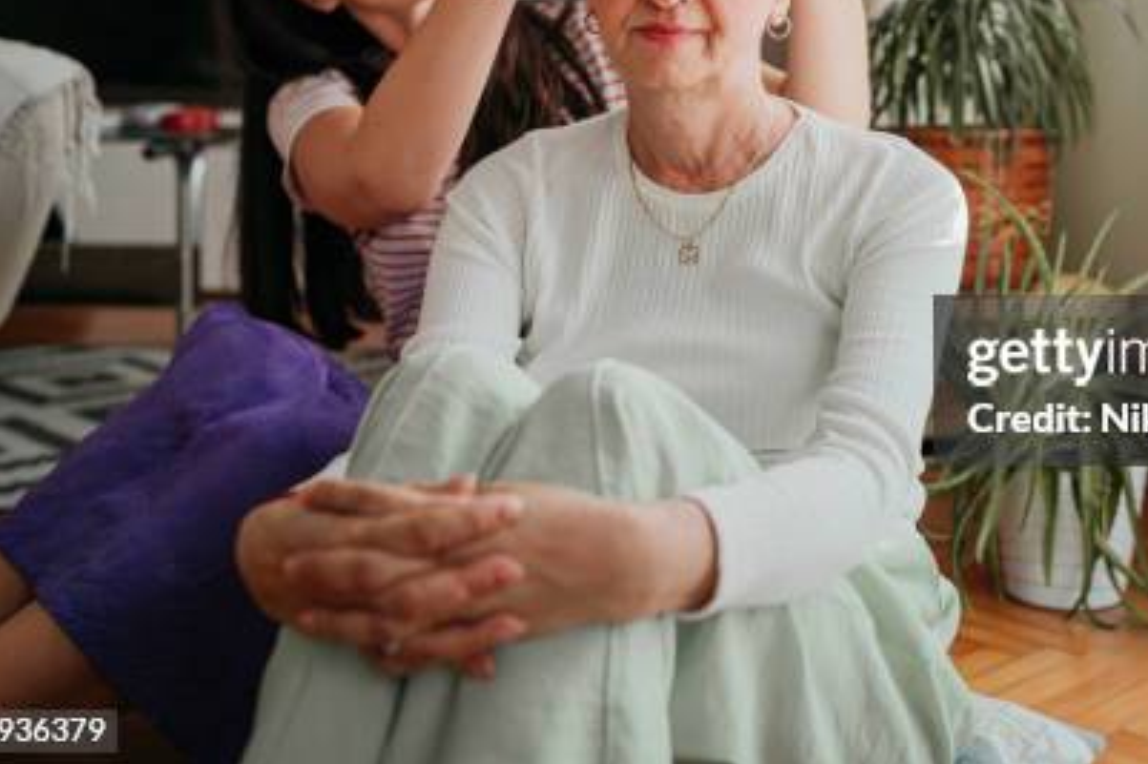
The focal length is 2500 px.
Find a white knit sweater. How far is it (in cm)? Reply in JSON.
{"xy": [731, 319], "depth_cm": 183.4}
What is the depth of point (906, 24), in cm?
341.0
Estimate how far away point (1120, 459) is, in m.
2.724
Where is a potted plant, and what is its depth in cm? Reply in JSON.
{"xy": [977, 30], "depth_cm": 339.2}
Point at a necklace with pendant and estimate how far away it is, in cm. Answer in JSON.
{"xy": [668, 230], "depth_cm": 186.3}
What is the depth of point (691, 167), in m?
1.881
